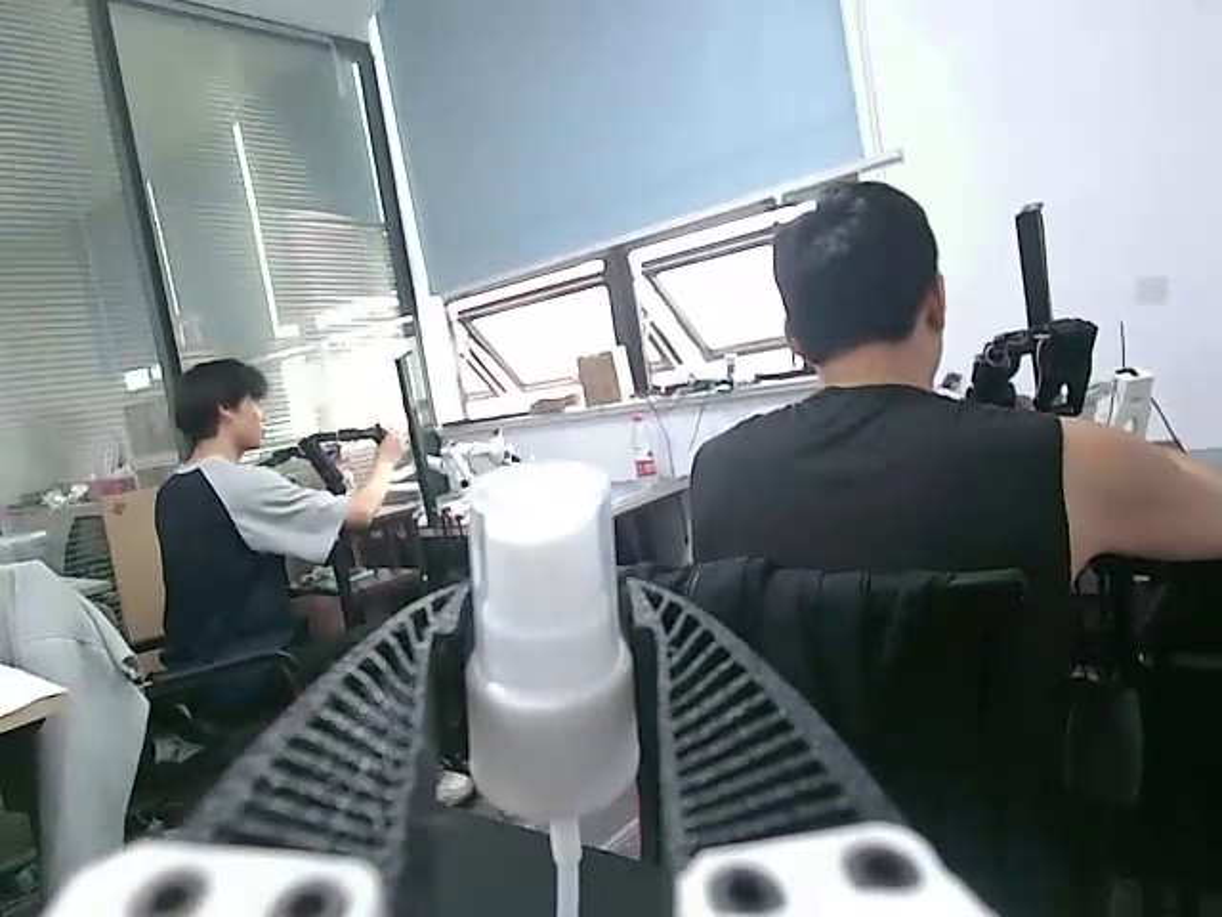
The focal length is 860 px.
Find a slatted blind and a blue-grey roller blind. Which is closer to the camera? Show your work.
Slatted blind: at (252, 134), depth ≈ 328.1 cm
Blue-grey roller blind: at (569, 125), depth ≈ 293.3 cm
Compare the depths: 293.3 < 328.1
Closer: blue-grey roller blind
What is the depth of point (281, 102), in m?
3.36
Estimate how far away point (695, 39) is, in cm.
258.5
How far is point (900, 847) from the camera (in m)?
0.08
